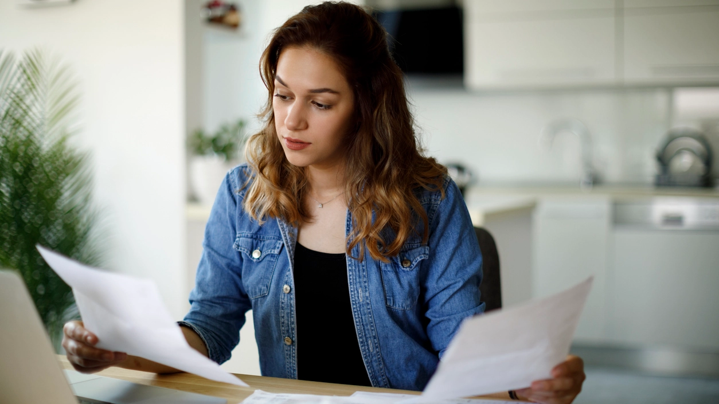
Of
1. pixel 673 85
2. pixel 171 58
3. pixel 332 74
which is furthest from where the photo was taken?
pixel 673 85

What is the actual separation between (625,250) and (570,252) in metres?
0.30

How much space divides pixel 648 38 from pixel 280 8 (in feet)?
7.01

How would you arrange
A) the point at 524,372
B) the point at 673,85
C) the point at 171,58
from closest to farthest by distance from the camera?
the point at 524,372, the point at 171,58, the point at 673,85

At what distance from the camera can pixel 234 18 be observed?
2998mm

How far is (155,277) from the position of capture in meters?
2.76

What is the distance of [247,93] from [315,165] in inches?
96.0

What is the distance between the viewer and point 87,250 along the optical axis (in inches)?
108

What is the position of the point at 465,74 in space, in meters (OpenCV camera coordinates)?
(0.67, -0.81, 4.02)

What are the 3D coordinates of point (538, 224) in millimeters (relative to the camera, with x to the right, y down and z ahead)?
(1052, 132, 3730)

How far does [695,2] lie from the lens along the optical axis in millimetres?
3566

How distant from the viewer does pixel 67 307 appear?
8.63ft

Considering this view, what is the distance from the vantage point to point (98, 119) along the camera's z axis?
279 cm

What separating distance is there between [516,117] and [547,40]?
65 cm

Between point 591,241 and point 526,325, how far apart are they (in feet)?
10.3

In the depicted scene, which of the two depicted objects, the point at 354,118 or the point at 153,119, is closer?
the point at 354,118

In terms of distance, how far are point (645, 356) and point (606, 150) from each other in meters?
1.36

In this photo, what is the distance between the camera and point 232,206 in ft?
4.43

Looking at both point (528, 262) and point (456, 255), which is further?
point (528, 262)

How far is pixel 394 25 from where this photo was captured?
4.06 meters

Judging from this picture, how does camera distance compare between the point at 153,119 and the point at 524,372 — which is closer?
the point at 524,372

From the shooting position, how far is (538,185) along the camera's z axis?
13.8 feet

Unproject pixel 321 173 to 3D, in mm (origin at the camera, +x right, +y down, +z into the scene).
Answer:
(-82, -62, 1362)
